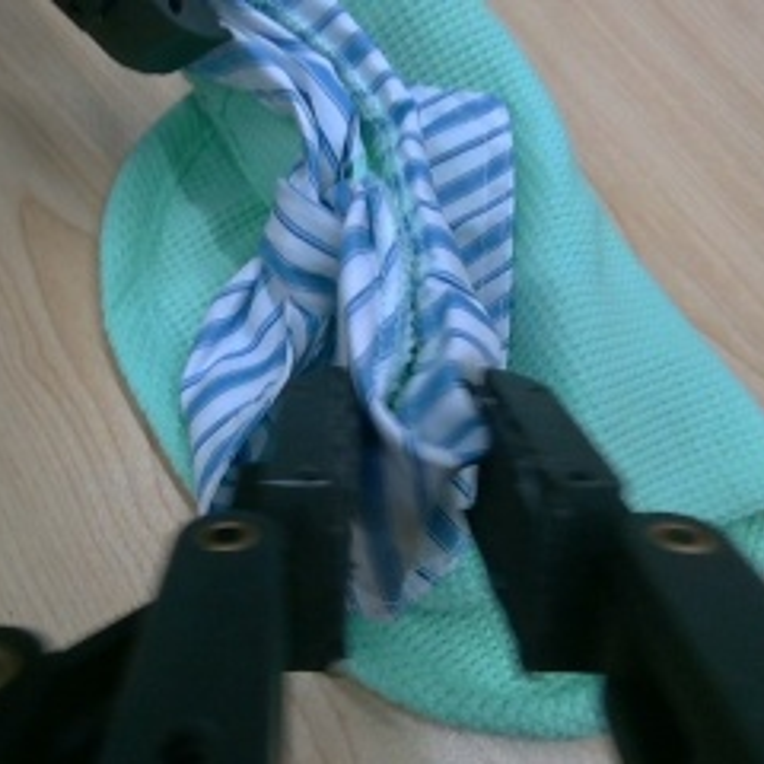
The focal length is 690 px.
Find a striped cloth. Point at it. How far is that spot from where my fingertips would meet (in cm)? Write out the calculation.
Where the fingertips would meet: at (406, 434), depth ~ 11.2 cm
Striped cloth: at (370, 294), depth ~ 9.8 cm
Forward = object depth - fingertip depth = 9.8 - 11.2 = -1.4 cm
Right of the fingertips ~ -0.6 cm
Down from the fingertips ~ -2.1 cm
Distance = sqrt(forward**2 + right**2 + down**2) = sqrt((-1.4)**2 + (-0.6)**2 + (-2.1)**2) = 2.6 cm
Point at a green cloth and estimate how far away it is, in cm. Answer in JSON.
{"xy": [698, 453], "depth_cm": 14.3}
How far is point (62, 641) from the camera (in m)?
0.127
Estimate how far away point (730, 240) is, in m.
0.191
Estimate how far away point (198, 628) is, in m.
0.055
